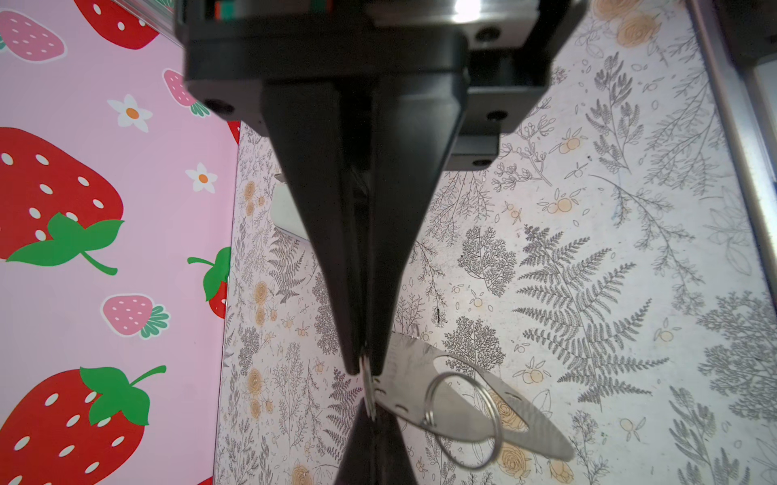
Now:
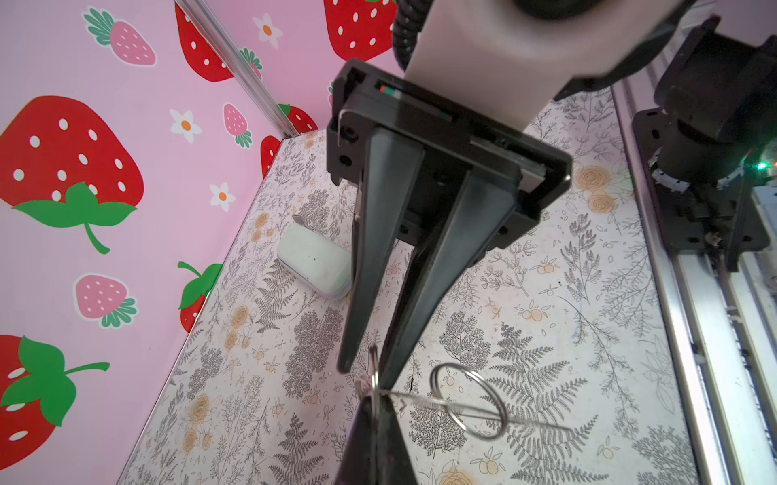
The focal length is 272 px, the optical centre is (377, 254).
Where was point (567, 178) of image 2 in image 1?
moved
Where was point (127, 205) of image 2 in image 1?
[113, 220]
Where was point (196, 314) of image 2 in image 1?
[224, 300]
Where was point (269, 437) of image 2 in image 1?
[319, 392]
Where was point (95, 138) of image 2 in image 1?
[46, 163]
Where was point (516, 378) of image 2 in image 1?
[550, 282]
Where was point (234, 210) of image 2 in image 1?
[220, 189]
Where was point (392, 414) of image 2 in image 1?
on the gripper
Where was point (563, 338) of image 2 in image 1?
[601, 222]
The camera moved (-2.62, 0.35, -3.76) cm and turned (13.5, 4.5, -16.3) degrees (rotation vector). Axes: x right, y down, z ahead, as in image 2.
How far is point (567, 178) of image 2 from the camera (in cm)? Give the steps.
In image 1: it moved, so can't triangulate
Estimated depth ≈ 10.8 cm
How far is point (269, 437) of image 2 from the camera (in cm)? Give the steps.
In image 1: (319, 392)
Lens distortion: small, but non-square pixels can throw off triangulation
Estimated depth ≈ 37.5 cm
